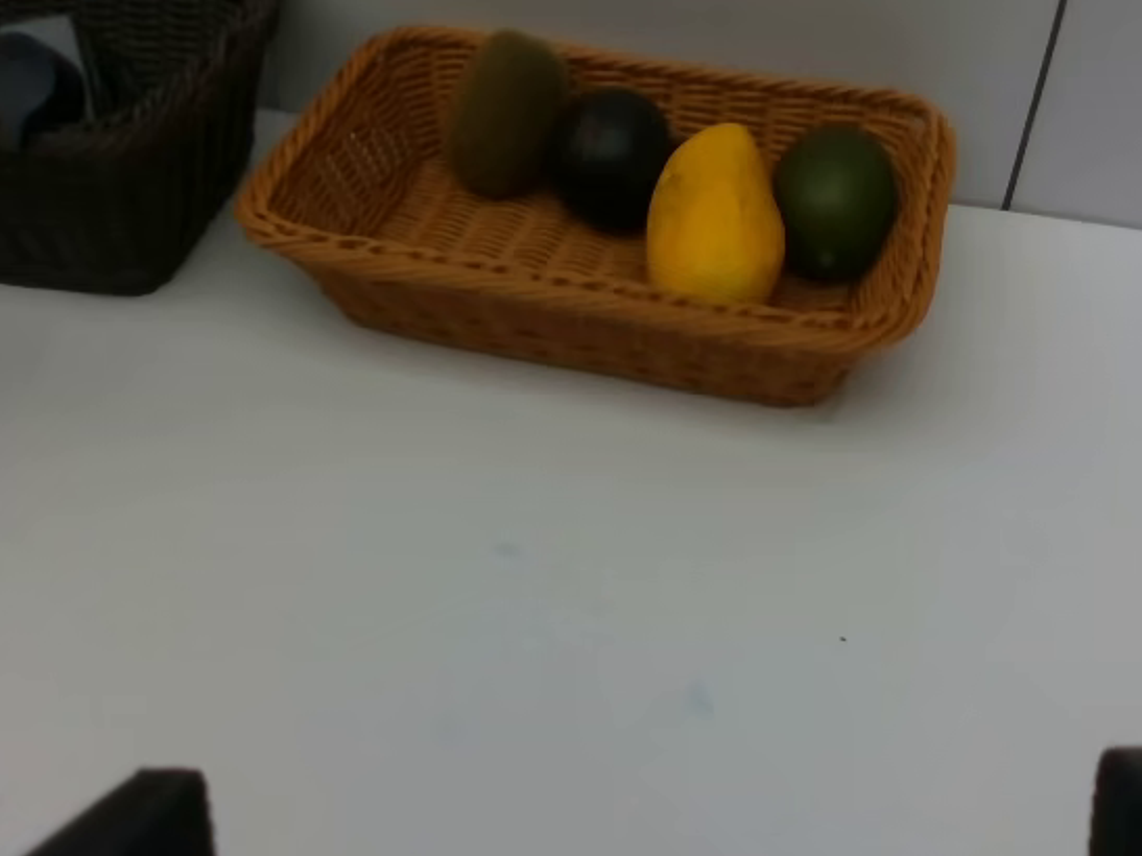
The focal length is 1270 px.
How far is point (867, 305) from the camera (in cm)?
57.1
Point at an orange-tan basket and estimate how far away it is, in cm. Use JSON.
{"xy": [573, 328], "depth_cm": 55.1}
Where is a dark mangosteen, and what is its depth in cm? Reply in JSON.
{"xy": [612, 155], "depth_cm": 60.4}
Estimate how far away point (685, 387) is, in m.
0.577
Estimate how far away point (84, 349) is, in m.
0.592
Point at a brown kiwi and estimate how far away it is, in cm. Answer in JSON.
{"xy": [502, 111], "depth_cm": 62.2}
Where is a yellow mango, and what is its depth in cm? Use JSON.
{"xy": [715, 211], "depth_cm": 55.9}
